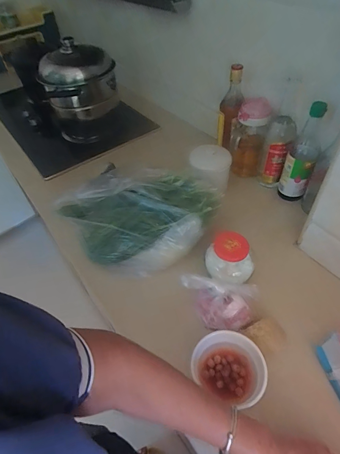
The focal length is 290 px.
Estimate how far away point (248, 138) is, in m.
0.736
